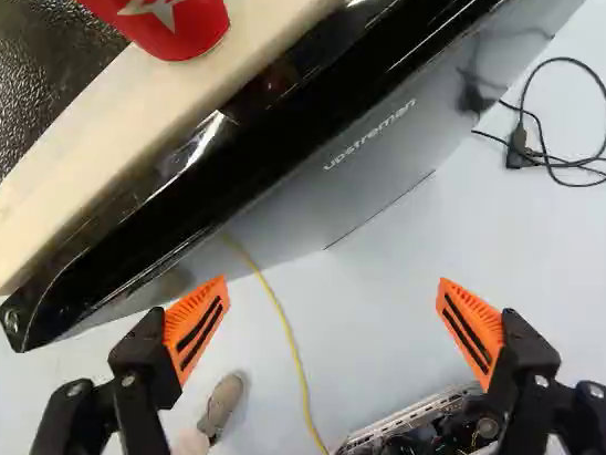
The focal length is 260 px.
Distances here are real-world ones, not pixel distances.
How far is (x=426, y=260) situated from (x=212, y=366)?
0.865 meters

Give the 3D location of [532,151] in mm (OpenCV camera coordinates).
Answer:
(709, -237, 741)

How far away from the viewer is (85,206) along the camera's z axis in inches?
5.91

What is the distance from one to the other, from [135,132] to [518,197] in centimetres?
97.4

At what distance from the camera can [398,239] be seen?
2.790ft

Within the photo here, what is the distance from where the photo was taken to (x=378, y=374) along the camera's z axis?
858 mm

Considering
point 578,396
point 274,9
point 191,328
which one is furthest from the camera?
point 191,328

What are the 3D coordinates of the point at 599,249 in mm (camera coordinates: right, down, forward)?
(891, 67, 690)

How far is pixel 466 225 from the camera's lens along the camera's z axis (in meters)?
0.797

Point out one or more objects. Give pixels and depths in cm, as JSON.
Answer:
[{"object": "white star", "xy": [166, 11], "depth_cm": 10.0}, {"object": "pale wooden strip", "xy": [111, 150], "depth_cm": 14.4}]

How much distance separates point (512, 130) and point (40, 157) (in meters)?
1.035

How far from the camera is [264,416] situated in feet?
3.160

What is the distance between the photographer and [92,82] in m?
0.149

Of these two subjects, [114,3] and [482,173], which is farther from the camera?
[482,173]

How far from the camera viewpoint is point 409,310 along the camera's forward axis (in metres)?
0.836

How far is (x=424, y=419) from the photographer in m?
0.739

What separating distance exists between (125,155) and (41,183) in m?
0.060

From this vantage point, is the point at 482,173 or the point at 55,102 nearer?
the point at 55,102
